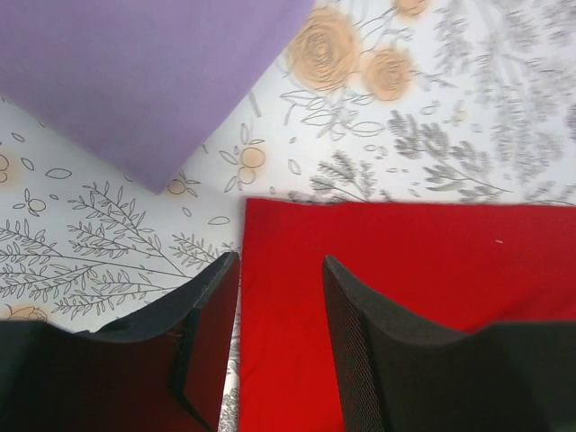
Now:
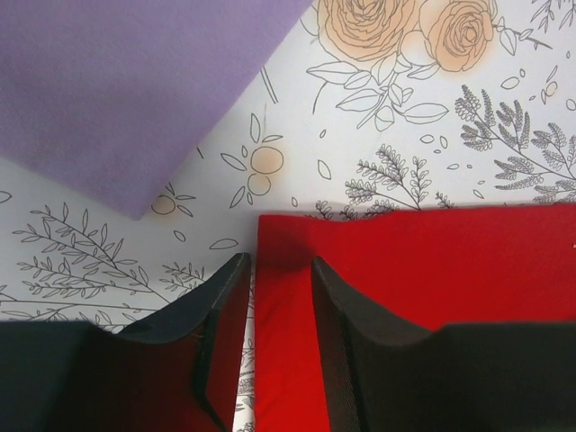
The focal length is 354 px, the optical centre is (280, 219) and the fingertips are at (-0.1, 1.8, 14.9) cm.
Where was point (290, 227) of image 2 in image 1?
[270, 209]
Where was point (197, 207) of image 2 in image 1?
[201, 190]
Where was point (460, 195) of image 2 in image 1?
[400, 193]
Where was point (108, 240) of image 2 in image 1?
[134, 212]
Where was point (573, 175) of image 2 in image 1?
[487, 182]
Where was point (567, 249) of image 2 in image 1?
[494, 243]
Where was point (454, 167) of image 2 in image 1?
[393, 171]
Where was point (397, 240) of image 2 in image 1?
[352, 226]
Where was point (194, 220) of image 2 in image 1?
[198, 200]
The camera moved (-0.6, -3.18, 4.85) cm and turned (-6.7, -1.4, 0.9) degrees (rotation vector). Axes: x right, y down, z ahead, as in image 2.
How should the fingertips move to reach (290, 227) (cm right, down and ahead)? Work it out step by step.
Match in image 1: (270, 209)
Lens distortion: small
With the camera's turn undone = (270, 209) rotated by (6.7, 1.4, -0.9) degrees = (278, 167)
Parallax in y = 167 − 227 = -60 px
Pixels from centre = 167 − 219 = -52 px
Depth = (focal length × move down − pixels from centre × move ahead) / parallax = (354 × (-3.18) − (-52) × 4.85) / (-60) = (-1125.72 − (-252.2)) / (-60) = -873.52 / (-60) = 14.6 cm
Right of the camera = (x − centre x) × depth / focal length = (290 − 280) × 14.6 / 354 = 0.4 cm
Down from the camera = (y − centre y) × depth / focal length = (227 − 219) × 14.6 / 354 = 0.3 cm
Offset = (right, down, depth) − fingertips = (0.4, 0.3, 14.6) − (-0.1, 1.8, 14.9) = (0.5, -1.5, -0.3) cm
Would the fingertips close on that exact spot? maybe
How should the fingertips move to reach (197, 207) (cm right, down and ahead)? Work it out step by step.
Match in image 1: (201, 190)
Lens distortion: small
With the camera's turn undone = (201, 190) rotated by (6.7, 1.4, -0.9) degrees = (208, 149)
Parallax in y = 149 − 207 = -58 px
Pixels from centre = 149 − 219 = -70 px
Depth = (focal length × move down − pixels from centre × move ahead) / parallax = (354 × (-3.18) − (-70) × 4.85) / (-58) = (-1125.72 − (-339.5)) / (-58) = -786.22 / (-58) = 13.6 cm
Right of the camera = (x − centre x) × depth / focal length = (197 − 280) × 13.6 / 354 = -3.2 cm
Down from the camera = (y − centre y) × depth / focal length = (207 − 219) × 13.6 / 354 = -0.5 cm
Offset = (right, down, depth) − fingertips = (-3.2, -0.5, 13.6) − (-0.1, 1.8, 14.9) = (-3.1, -2.3, -1.3) cm
Would the fingertips close on that exact spot? no
